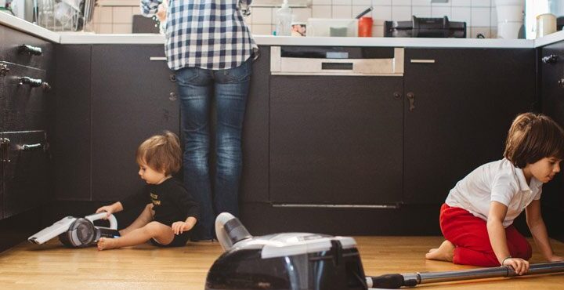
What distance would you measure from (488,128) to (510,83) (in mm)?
219

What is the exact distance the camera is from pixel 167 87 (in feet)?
10.5

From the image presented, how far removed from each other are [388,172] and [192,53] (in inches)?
38.8

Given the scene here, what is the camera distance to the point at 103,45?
3.19 metres

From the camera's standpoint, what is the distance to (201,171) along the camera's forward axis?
3082mm

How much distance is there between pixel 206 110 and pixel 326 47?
1.93 feet

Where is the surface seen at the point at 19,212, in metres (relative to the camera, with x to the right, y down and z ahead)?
(-0.98, 0.25, 2.78)

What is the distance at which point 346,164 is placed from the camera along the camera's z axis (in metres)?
3.22

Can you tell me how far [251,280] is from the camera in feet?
4.63

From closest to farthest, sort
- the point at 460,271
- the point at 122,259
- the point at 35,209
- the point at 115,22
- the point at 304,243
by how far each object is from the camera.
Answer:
the point at 304,243, the point at 460,271, the point at 122,259, the point at 35,209, the point at 115,22

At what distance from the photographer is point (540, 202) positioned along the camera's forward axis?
10.6ft

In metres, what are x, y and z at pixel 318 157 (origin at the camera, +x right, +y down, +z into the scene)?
(0.16, 0.05, 3.22)

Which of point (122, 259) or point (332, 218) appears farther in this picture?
point (332, 218)

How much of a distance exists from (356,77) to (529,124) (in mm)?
936

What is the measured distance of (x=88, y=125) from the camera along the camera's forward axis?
321 centimetres

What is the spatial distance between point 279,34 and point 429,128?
0.97 meters

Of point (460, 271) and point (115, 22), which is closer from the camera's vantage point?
point (460, 271)

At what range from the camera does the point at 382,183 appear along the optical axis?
3.22 metres

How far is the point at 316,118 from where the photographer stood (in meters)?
3.22

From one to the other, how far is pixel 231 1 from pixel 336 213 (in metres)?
1.02

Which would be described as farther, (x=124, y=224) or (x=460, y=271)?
(x=124, y=224)

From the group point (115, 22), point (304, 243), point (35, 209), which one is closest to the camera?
point (304, 243)

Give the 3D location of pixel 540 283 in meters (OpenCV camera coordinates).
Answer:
(0.77, 0.41, 2.19)
